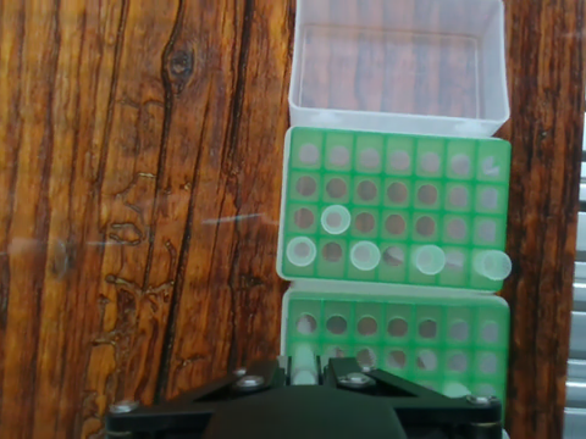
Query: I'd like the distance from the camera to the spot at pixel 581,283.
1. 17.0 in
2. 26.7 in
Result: 1. 17.0 in
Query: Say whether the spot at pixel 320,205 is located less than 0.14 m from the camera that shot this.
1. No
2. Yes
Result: 1. No
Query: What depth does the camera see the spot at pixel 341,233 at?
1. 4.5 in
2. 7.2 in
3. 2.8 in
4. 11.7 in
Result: 4. 11.7 in
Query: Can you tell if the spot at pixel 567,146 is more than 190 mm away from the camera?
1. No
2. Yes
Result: 2. Yes
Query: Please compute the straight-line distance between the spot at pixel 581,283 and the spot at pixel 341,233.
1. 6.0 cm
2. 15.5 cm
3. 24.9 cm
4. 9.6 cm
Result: 3. 24.9 cm
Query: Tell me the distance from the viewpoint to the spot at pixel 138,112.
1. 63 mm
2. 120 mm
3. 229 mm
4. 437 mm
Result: 4. 437 mm
